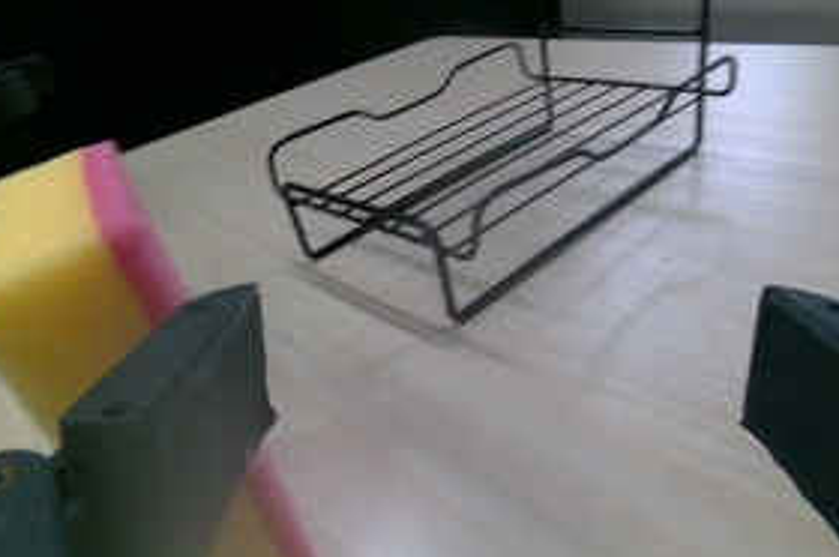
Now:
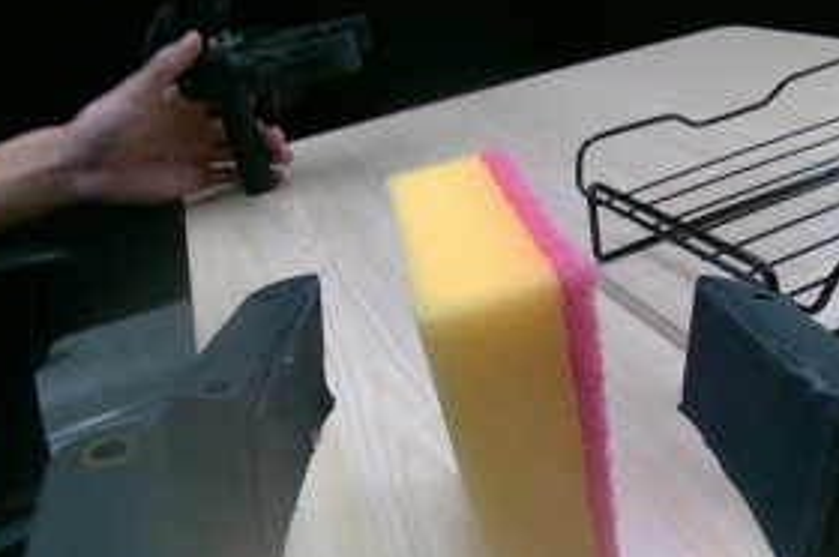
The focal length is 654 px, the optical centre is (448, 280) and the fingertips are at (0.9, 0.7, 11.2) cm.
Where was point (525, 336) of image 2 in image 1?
[82, 301]
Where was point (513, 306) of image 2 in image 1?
[54, 274]
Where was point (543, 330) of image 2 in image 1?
[100, 292]
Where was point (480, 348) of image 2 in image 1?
[33, 322]
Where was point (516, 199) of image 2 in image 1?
[95, 179]
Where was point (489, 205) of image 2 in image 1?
[66, 190]
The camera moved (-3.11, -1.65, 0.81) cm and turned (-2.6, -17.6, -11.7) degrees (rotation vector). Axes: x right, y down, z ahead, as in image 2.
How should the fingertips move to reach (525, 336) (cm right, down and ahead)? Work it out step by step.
Match in image 1: (82, 301)
Lens distortion: small
Corrected for the turn = (82, 301) rotated by (2.6, 17.6, 11.7) degrees = (318, 223)
Parallax in x = 318 - 525 = -207 px
Pixels from centre = 318 - 448 = -130 px
Depth = (focal length * move right - pixels from centre * move ahead) / parallax = (654 * (-3.11) - (-130) * 0.81) / (-207) = (-2033.94 - (-105.3)) / (-207) = -1928.64 / (-207) = 9.3 cm
Right of the camera = (x - centre x) * depth / focal length = (525 - 448) * 9.3 / 654 = 1.1 cm
Down from the camera = (y - centre y) * depth / focal length = (336 - 280) * 9.3 / 654 = 0.8 cm
From the fingertips = (right, down, depth) - fingertips = (1.1, 0.8, 9.3) - (0.9, 0.7, 11.2) = (0.2, 0.1, -1.9) cm
Would closing now pinch that exact spot? yes
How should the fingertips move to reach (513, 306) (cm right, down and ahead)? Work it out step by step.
Match in image 1: (54, 274)
Lens distortion: small
Corrected for the turn = (54, 274) rotated by (2.6, 17.6, 11.7) degrees = (300, 195)
Parallax in x = 300 - 513 = -213 px
Pixels from centre = 300 - 448 = -148 px
Depth = (focal length * move right - pixels from centre * move ahead) / parallax = (654 * (-3.11) - (-148) * 0.81) / (-213) = (-2033.94 - (-119.88)) / (-213) = -1914.06 / (-213) = 9.0 cm
Right of the camera = (x - centre x) * depth / focal length = (513 - 448) * 9.0 / 654 = 0.9 cm
Down from the camera = (y - centre y) * depth / focal length = (306 - 280) * 9.0 / 654 = 0.4 cm
From the fingertips = (right, down, depth) - fingertips = (0.9, 0.4, 9.0) - (0.9, 0.7, 11.2) = (0.0, -0.3, -2.2) cm
Would closing now pinch that exact spot? yes
